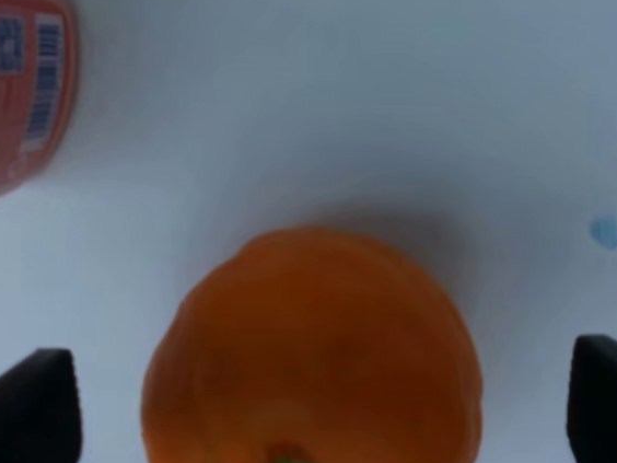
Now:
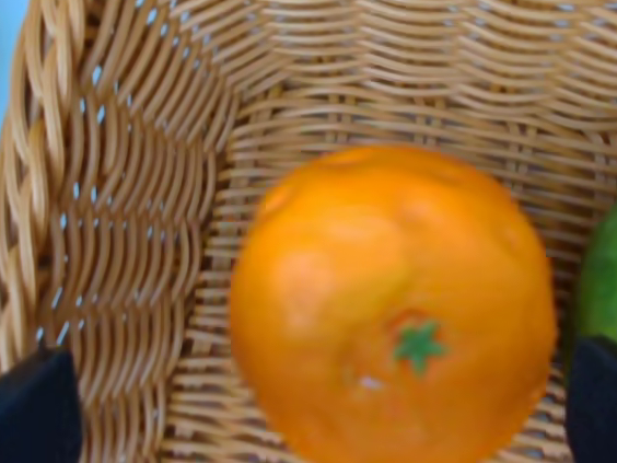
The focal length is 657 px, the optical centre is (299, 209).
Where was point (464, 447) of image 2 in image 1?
out of view
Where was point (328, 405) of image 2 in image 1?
out of view
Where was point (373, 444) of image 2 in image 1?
out of view
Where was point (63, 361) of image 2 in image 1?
on the gripper
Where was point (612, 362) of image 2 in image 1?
on the gripper
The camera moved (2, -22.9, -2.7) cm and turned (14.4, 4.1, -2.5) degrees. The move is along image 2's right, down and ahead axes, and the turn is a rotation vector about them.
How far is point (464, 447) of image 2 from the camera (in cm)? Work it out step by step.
Same point in image 1: out of view, so can't triangulate
Estimated depth ~ 13.8 cm
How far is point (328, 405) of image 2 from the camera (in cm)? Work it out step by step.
Same point in image 1: out of view, so can't triangulate
Estimated depth ~ 13.7 cm
